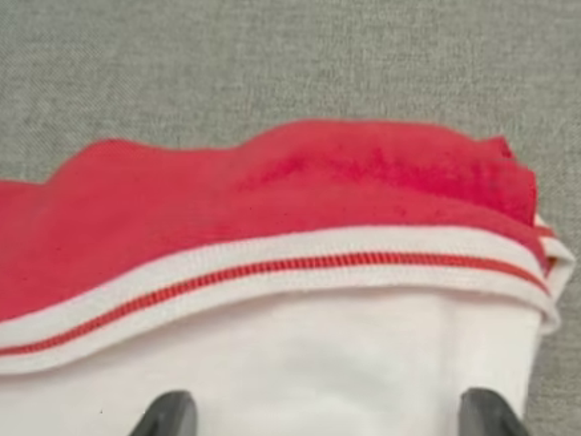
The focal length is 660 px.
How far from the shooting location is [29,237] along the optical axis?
13.6 cm

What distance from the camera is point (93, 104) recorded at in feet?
0.574

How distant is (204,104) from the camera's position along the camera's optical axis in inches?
6.81

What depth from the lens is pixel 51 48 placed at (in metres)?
0.189

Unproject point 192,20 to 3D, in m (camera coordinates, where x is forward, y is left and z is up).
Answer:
(0.193, 0.028, 0.055)

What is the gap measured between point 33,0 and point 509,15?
0.137 metres

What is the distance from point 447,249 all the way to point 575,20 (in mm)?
108

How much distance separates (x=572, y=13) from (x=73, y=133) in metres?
0.138

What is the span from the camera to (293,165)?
12.6cm

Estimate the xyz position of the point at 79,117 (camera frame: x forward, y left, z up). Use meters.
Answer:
(0.173, 0.054, 0.025)

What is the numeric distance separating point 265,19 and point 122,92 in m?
0.045

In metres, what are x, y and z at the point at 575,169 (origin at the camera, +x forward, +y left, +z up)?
(0.155, -0.067, 0.011)

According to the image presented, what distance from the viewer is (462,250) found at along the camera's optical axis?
0.362ft

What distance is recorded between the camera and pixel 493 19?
7.34 inches

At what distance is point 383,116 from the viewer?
0.167 meters

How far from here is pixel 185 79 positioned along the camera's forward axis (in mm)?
179
